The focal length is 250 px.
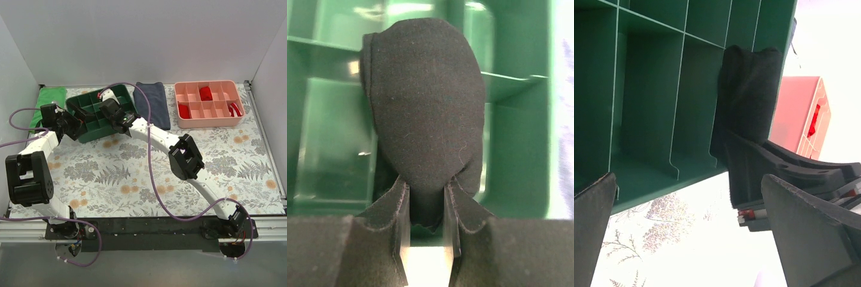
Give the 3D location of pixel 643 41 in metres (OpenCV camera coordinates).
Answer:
(-0.062, -0.085, 0.206)

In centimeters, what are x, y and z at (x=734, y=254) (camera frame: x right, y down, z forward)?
(4.1, 26.8, 60.8)

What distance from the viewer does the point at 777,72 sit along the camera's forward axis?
0.236 m

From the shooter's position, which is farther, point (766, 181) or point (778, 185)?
point (766, 181)

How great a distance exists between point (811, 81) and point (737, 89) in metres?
0.355

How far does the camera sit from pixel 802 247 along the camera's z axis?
10.0cm

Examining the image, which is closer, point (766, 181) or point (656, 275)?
point (766, 181)

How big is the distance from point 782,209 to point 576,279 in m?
0.094

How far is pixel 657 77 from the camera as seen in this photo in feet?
0.675

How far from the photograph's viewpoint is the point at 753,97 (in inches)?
9.32

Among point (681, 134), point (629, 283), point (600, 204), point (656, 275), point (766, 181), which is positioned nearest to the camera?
point (600, 204)

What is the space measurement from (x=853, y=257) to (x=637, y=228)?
26.5 cm

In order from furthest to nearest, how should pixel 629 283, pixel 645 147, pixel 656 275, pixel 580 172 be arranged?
pixel 656 275 > pixel 629 283 > pixel 645 147 > pixel 580 172

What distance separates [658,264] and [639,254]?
5.5 cm

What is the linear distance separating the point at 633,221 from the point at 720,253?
303mm

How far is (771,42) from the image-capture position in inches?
12.36

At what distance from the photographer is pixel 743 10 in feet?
0.955

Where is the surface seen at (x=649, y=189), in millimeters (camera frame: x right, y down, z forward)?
(-51, 35, 185)

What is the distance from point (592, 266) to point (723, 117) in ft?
0.584

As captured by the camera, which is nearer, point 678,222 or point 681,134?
point 681,134

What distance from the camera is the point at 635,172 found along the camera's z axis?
0.203 metres

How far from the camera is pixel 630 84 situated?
0.724ft

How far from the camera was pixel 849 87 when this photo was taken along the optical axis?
2.457 ft
